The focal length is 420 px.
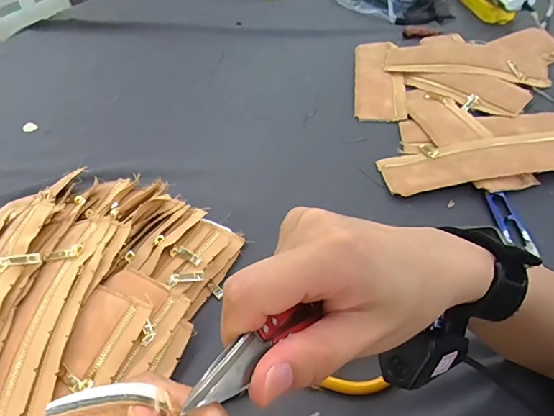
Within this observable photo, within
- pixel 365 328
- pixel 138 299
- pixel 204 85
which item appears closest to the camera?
pixel 365 328

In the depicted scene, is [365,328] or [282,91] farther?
[282,91]

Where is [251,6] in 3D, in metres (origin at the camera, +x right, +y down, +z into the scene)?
(-0.057, -0.453, 0.936)

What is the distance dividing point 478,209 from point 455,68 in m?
0.298

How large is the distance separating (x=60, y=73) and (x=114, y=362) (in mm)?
680

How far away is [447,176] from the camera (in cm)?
51.5

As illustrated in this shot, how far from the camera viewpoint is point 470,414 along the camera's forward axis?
33.2 centimetres

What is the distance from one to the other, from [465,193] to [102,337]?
422 mm

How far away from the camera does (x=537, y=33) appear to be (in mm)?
732

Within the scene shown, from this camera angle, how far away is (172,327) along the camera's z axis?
1.244 feet

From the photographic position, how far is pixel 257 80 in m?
0.720

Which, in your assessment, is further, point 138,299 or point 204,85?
point 204,85

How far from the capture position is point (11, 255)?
0.377m

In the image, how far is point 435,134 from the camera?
0.578m

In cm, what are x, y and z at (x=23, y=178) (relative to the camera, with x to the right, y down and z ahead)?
(-37.9, -4.4, 61.5)

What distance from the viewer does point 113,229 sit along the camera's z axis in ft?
1.377

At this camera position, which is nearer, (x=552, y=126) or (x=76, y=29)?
(x=552, y=126)

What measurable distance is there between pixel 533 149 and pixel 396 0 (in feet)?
1.472

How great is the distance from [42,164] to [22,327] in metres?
0.371

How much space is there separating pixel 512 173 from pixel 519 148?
0.055 meters

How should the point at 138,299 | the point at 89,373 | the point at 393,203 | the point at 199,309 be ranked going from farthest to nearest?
the point at 393,203, the point at 199,309, the point at 138,299, the point at 89,373

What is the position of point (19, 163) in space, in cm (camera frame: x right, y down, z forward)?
(-39.8, -6.8, 63.6)

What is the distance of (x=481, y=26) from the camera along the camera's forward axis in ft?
2.694
